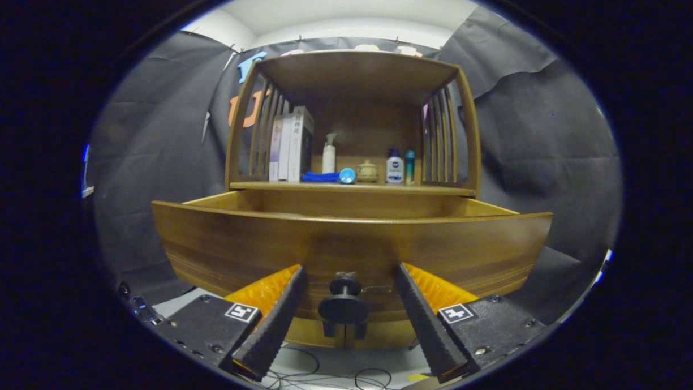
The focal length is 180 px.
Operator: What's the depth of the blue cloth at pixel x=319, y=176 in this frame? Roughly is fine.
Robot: 537 millimeters
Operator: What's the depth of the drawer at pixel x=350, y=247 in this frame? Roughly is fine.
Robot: 137 millimeters
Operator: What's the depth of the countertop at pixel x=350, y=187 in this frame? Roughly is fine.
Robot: 330 millimeters
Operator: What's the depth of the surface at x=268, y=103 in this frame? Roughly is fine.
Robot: 469 millimeters
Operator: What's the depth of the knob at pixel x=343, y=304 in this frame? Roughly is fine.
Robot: 100 millimeters
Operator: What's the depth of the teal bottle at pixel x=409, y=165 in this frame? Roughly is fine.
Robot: 630 millimeters
